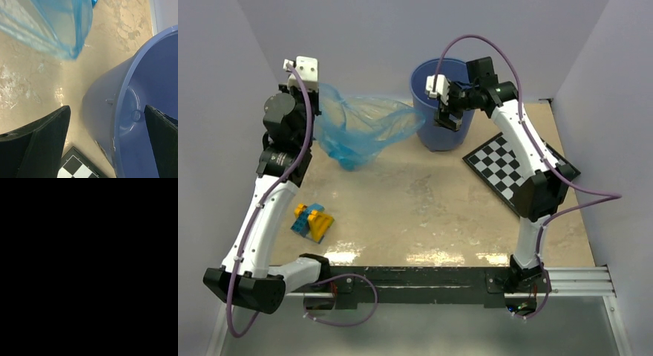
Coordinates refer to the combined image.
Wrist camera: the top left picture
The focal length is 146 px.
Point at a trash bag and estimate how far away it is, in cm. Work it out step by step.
Pixel: (54, 26)
Endpoints: (0, 29), (89, 29)
Span in pixels = 89 - 0 = 89 px
True span ≈ 21.4 cm
Depth = focal length · true span / span in pixels = 146 · 21.4 / 89 = 35.1 cm
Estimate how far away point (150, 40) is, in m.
0.150
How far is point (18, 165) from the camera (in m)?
0.065
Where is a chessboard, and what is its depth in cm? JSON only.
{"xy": [76, 167], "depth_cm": 36.3}
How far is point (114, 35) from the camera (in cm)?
43.8
